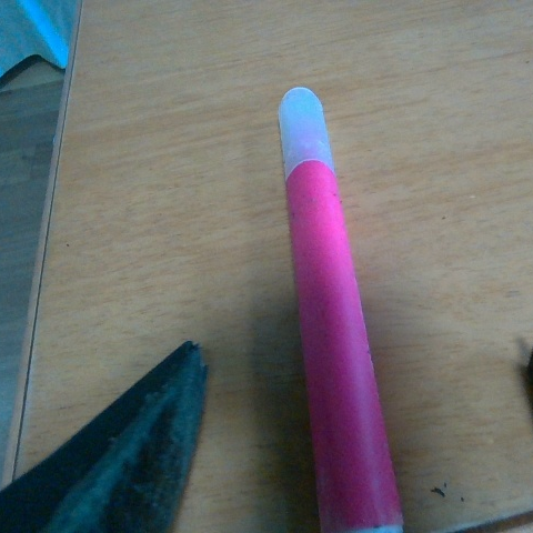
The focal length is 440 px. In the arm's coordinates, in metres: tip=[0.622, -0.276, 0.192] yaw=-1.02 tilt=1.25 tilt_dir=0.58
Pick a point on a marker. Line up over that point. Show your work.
Marker: at (356, 493)
Where the gripper would land: (360, 353)
Gap right in the image ≈ -0.003 m
Gap up in the image ≈ -0.032 m
Image right, in the arm's axes = (cos(yaw), sin(yaw)) = (cos(-1.02), sin(-1.02)) = (0.523, -0.852)
Image up, in the arm's axes = (-sin(yaw), cos(yaw)) = (0.852, 0.523)
Move = gap right × image right + gap up × image up = -0.003 × (0.523, -0.852) + (-0.032) × (0.852, 0.523) = (-0.029, -0.014) m
New position = tip + move = (0.622, -0.276) + (-0.029, -0.014) = (0.593, -0.290) m
Distance to move = √((-0.029)² + (-0.014)²) = 0.032 m
Lined up to begin with (within 0.02 m)? 0.032 ≥ 0.02, so no
